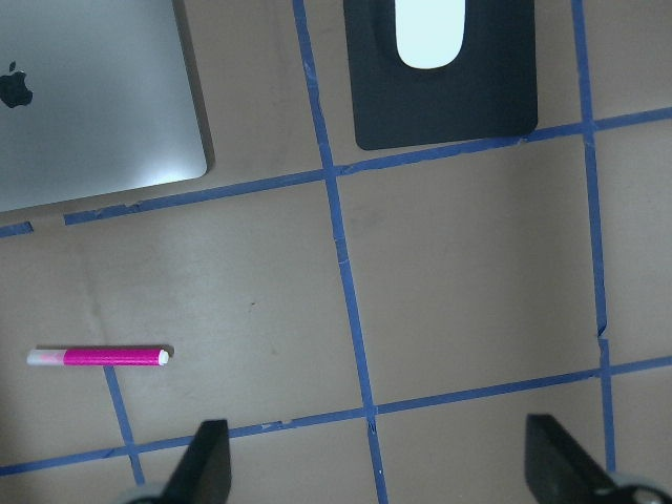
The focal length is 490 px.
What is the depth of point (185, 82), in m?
0.42
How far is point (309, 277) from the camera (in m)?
0.47
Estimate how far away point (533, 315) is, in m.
0.47
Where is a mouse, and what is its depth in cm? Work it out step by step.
Position in the image: (428, 28)
Edges: (396, 34), (463, 34)
Apparent size = 463 − 396 = 67 px
Real size ≈ 5.7 cm
Depth = focal length × real size ÷ apparent size = 490 × 5.7 ÷ 67 = 41.7 cm
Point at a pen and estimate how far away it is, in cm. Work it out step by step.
Position in the image: (98, 357)
Edges: (27, 357), (168, 355)
Apparent size = √((168 − 27)² + (357 − 355)²) = 141 px
Real size ≈ 13.7 cm
Depth = focal length × real size ÷ apparent size = 490 × 13.7 ÷ 141 = 47.6 cm
